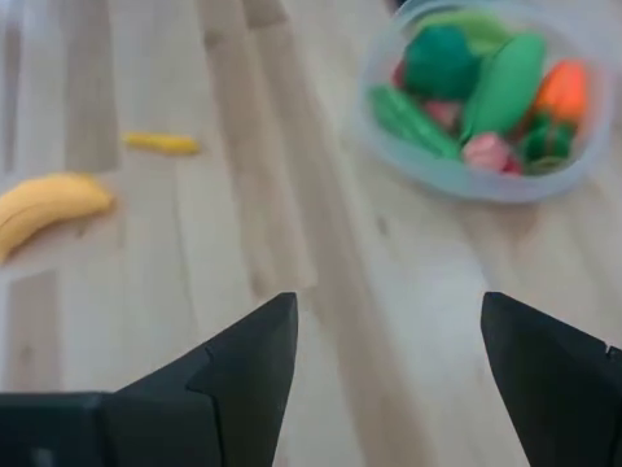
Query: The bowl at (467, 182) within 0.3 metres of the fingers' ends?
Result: yes
